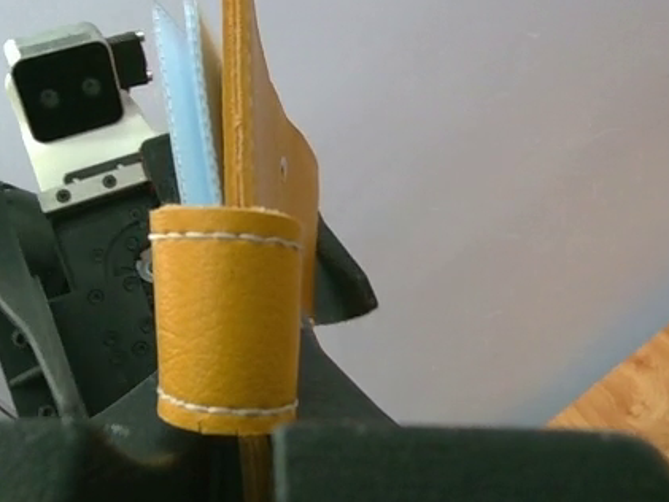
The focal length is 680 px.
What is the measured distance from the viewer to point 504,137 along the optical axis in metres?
0.697

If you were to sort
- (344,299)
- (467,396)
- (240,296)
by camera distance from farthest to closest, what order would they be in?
(467,396)
(344,299)
(240,296)

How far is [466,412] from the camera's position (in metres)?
0.778

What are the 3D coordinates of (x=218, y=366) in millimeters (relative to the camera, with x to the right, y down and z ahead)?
(-13, 13, 77)

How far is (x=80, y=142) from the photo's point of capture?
0.957 ft

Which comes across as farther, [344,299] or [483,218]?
[483,218]

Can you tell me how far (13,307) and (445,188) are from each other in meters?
0.538

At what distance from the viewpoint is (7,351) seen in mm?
249

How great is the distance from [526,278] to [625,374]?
0.137 m

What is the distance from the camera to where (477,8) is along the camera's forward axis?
2.164 feet

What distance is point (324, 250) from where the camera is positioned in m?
0.229

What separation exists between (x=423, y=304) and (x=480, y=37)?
0.912ft

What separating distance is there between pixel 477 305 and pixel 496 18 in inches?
11.62

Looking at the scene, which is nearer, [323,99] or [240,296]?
[240,296]

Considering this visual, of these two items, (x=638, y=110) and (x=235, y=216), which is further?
(x=638, y=110)

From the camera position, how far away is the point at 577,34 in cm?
67.6

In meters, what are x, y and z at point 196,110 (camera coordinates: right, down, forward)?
(-0.019, -0.019, 0.092)

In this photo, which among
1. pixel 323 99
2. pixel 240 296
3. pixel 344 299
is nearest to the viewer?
pixel 240 296

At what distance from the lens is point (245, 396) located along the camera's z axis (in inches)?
3.03

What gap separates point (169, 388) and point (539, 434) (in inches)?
2.10

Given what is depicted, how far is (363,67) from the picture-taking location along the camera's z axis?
2.177ft

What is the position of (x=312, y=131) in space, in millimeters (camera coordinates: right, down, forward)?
(-23, -120, 675)
